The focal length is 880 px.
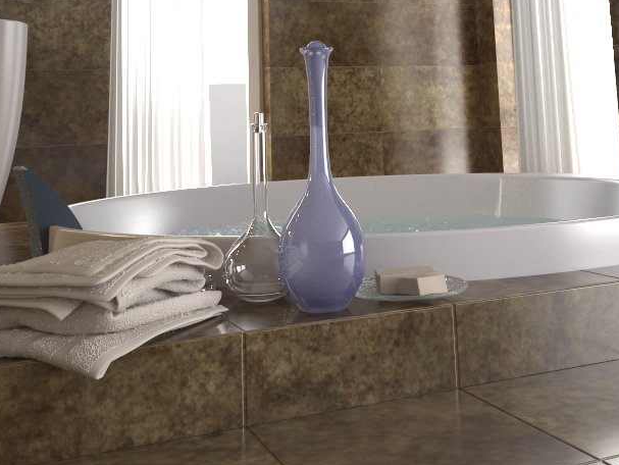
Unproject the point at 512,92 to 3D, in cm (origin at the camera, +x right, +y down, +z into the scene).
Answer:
(114, -75, 490)

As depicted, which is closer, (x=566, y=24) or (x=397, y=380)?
(x=397, y=380)

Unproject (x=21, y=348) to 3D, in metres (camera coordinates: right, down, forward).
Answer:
(-0.36, 0.14, 1.23)

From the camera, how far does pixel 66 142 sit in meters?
4.31

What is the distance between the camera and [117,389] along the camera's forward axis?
1.27m

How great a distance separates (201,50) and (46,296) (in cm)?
336

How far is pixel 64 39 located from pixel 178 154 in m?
0.79

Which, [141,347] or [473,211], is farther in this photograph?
[473,211]

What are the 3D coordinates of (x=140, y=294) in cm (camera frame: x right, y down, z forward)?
(-22, 7, 124)

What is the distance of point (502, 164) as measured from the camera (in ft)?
16.2

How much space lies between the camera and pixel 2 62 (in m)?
3.79

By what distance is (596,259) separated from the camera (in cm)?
168

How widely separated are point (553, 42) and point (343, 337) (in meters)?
3.30

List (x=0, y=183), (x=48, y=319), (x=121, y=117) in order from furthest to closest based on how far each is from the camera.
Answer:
(x=121, y=117)
(x=0, y=183)
(x=48, y=319)

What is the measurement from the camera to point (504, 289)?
5.01 feet

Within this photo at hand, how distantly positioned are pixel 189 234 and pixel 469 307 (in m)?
1.58

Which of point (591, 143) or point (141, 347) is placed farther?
point (591, 143)

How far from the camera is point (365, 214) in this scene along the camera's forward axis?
128 inches

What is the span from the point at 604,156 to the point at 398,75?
1215 mm

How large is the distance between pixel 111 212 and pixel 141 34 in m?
1.80

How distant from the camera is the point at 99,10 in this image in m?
4.28

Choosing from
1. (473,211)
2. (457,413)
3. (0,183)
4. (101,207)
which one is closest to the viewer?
(457,413)

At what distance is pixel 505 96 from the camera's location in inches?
192
